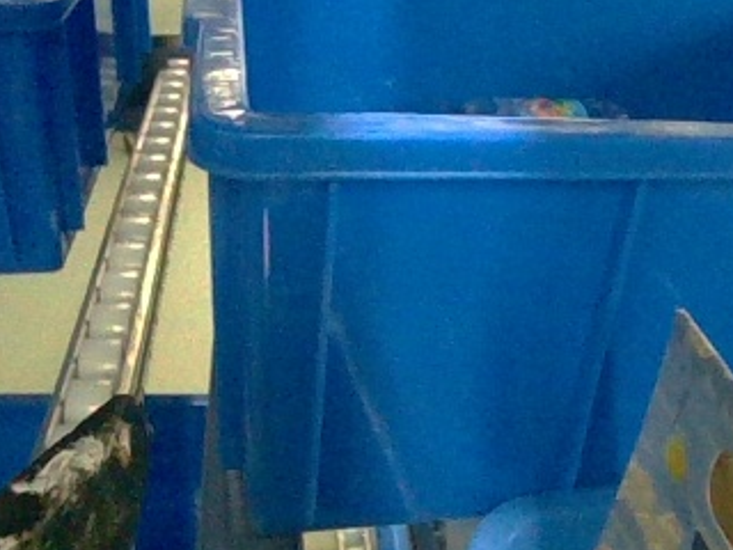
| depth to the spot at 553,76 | 0.636 m |
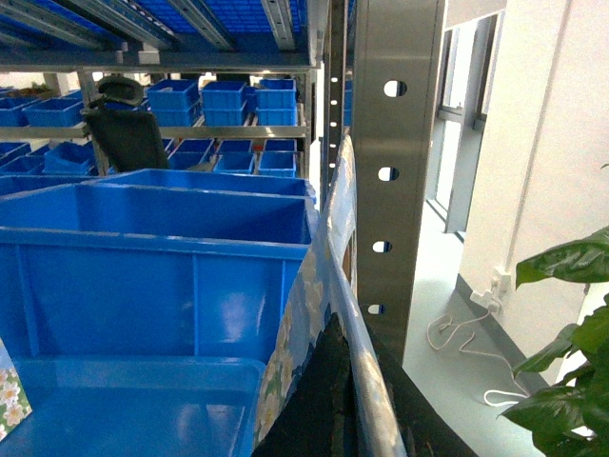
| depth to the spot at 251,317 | 0.448 m |
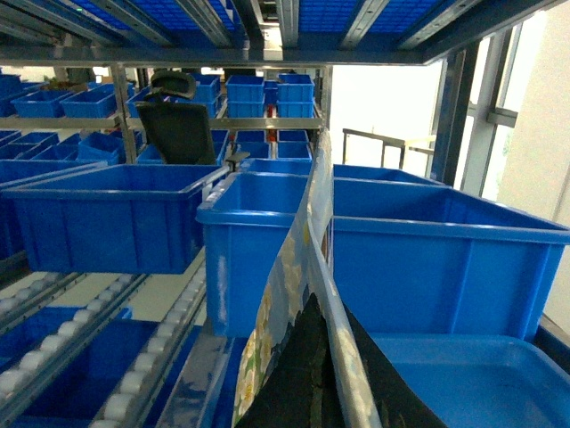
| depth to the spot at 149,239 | 0.671 m |
